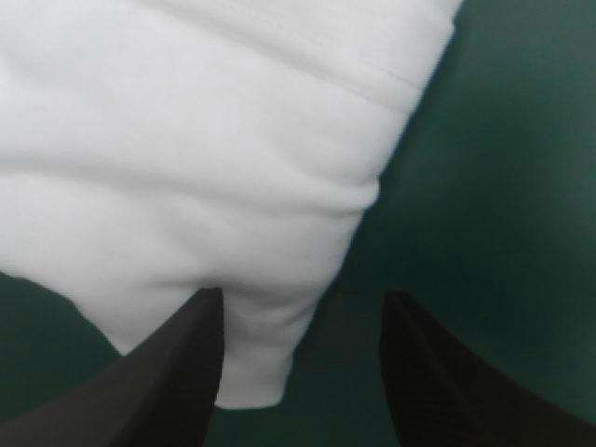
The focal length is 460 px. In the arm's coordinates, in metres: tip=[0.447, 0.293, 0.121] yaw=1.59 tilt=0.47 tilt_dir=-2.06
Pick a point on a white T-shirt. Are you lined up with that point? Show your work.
White T-shirt: at (186, 140)
Spot straight below the gripper: (329, 297)
Error right in the image ≈ -0.025 m
Error up in the image ≈ 0.047 m
Image right, in the arm's axes = (cos(yaw), sin(yaw)) = (cos(1.59), sin(1.59)) = (-0.019, 1.000)
Image up, in the arm's axes = (-sin(yaw), cos(yaw)) = (-1.000, -0.019)
Move = error right * image right + error up * image up = -0.025 * (-0.019, 1.000) + 0.047 * (-1.000, -0.019) = (-0.047, -0.026) m
Target = tip + move = (0.447, 0.293) + (-0.047, -0.026) = (0.400, 0.267) m
Distance to move = sqrt((-0.047)^2 + (-0.026)^2) = 0.054 m
Lined up (within 0.02 m)? 0.054 >= 0.02, so no
